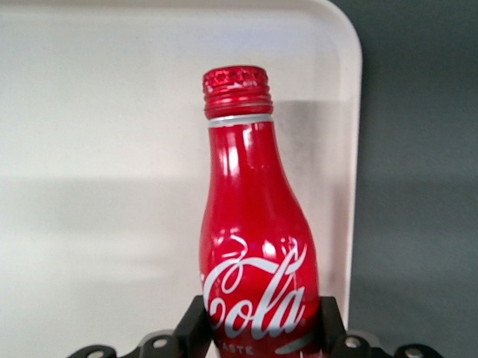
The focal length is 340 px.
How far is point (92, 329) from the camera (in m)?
0.211
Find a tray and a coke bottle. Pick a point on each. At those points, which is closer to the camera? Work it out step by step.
Tray: pixel (105, 138), depth ≈ 19.6 cm
Coke bottle: pixel (259, 280), depth ≈ 11.7 cm
Compare the depths: 11.7 < 19.6
Answer: coke bottle
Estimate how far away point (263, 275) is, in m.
0.117
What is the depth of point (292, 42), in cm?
18.8
